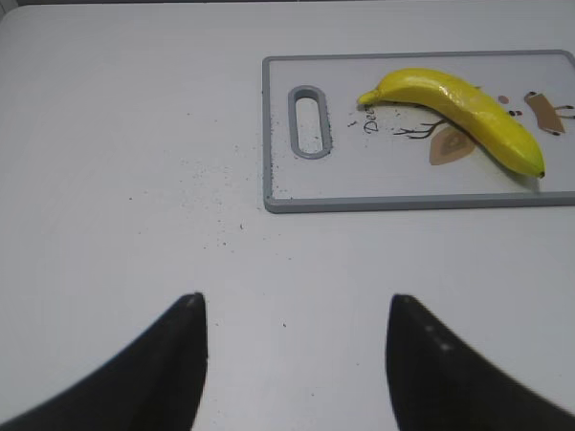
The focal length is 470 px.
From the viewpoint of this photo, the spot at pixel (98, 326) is 357mm away.
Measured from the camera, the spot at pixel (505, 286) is 365mm away.
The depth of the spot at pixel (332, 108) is 496mm.
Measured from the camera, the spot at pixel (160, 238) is 405mm away.
